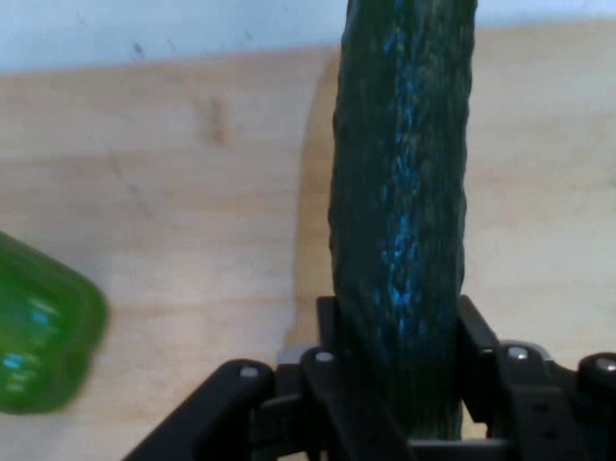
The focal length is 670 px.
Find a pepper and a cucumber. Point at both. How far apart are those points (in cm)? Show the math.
Pepper: pixel (11, 322), depth ≈ 24.6 cm
Cucumber: pixel (397, 195), depth ≈ 15.2 cm
Gap across the image ≈ 13.1 cm
Depth gap = 24.6 − 15.2 = 9.4 cm
Total distance = √(gap across the image² + depth gap²) = √(13.1² + 9.4²) = 16.1 cm
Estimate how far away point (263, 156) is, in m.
0.313
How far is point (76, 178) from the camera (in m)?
0.319
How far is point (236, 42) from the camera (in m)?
0.344
